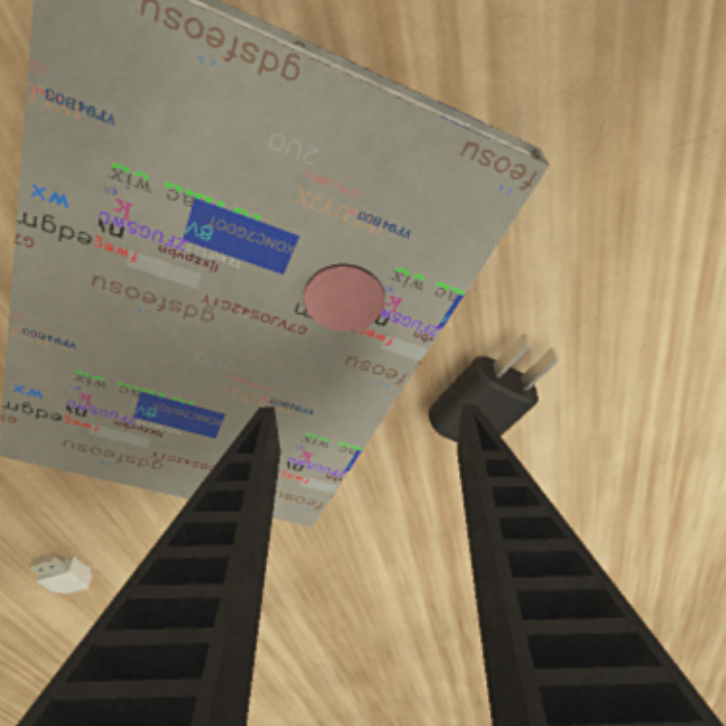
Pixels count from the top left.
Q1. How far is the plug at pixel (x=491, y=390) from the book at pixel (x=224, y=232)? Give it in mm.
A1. 103

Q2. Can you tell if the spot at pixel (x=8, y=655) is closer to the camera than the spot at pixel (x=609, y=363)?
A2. no

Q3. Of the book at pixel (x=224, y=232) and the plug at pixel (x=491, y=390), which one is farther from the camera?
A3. plug

